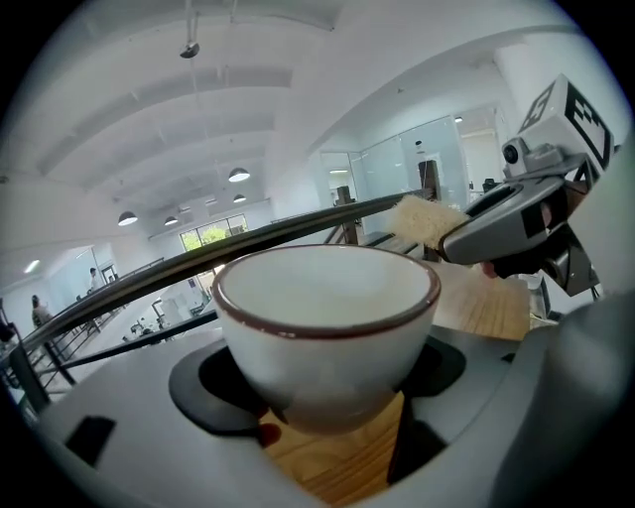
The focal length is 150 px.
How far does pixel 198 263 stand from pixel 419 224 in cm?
55.4

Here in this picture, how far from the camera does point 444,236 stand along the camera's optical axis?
9.5cm

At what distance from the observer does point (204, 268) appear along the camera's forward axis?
1.384ft

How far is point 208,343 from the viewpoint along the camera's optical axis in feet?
0.20

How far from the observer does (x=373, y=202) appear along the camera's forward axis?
2.469 feet

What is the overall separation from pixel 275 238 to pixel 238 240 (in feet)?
0.42

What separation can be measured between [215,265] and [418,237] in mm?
540

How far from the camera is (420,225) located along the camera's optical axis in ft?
0.35

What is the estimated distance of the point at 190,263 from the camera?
390 mm

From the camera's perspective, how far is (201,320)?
42.5 centimetres

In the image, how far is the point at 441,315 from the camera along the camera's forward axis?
30.9 centimetres

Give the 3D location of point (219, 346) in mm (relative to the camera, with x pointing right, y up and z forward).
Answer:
(-52, -51, 62)

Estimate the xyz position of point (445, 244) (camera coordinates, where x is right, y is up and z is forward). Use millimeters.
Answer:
(95, 5, 92)

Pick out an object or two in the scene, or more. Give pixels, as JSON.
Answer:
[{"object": "white cup", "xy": [326, 332]}]
